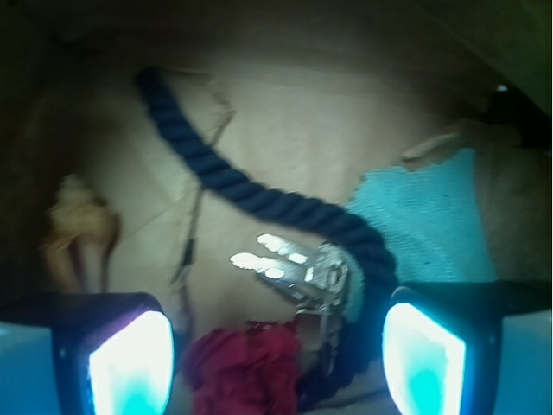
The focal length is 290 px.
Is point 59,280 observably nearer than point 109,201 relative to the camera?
Yes

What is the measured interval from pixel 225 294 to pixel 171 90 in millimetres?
111

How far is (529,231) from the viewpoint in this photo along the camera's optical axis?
0.131 meters

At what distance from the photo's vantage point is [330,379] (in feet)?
0.452

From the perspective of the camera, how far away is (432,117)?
0.149 m

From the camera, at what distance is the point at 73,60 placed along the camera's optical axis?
0.149m

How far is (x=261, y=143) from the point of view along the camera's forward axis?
154 mm

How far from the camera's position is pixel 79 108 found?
151mm

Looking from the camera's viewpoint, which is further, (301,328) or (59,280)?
(301,328)

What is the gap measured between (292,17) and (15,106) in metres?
0.145

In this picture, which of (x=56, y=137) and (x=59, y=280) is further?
(x=56, y=137)

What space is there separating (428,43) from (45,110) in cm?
20.2

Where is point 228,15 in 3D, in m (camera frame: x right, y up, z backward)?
(-0.017, 0.099, -0.139)

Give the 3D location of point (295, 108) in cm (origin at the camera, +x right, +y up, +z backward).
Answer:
(1.8, 5.6, -15.3)

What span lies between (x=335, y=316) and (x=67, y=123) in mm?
178

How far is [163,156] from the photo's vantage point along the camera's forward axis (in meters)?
0.150

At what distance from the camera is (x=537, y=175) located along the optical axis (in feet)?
0.412

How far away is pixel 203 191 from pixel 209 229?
0.020 meters

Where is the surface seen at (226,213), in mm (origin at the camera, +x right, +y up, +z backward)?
(-19, -1, -152)

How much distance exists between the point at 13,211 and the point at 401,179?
0.203m

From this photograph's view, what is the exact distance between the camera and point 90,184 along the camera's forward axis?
0.149 meters
